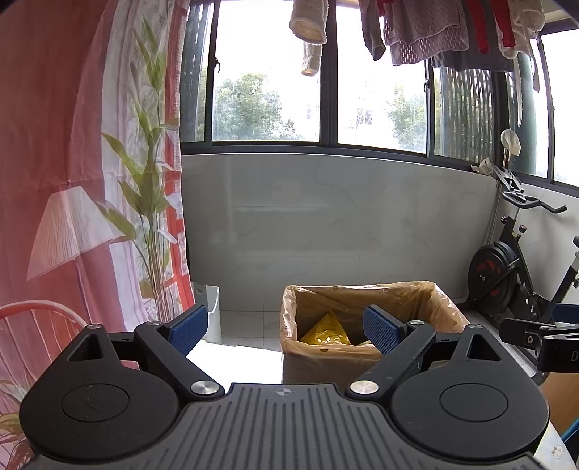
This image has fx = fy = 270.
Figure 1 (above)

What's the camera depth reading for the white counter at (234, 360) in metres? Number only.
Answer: 0.6
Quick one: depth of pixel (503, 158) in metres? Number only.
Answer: 1.5
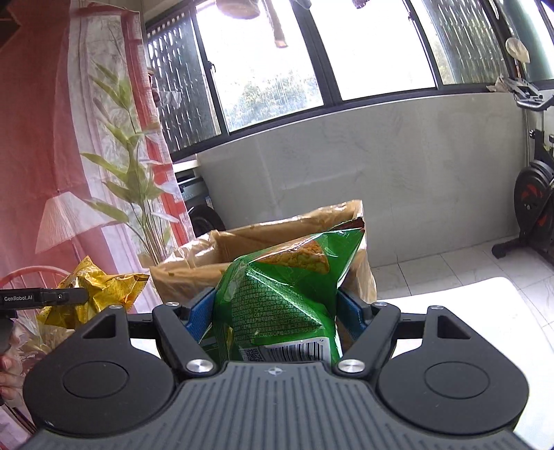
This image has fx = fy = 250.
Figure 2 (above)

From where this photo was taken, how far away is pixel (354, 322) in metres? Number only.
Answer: 0.1
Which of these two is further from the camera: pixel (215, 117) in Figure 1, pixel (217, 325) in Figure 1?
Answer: pixel (215, 117) in Figure 1
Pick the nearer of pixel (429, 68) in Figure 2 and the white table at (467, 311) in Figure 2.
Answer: white table at (467, 311) in Figure 2
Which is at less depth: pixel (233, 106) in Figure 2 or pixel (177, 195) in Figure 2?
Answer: pixel (177, 195) in Figure 2
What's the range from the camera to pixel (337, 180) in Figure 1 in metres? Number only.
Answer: 1.5
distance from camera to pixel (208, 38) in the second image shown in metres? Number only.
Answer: 1.4
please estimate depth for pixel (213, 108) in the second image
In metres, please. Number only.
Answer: 1.6
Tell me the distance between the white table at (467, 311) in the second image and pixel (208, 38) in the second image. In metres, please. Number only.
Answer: 2.0
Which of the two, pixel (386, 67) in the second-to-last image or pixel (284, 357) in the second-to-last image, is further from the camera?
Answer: pixel (386, 67) in the second-to-last image
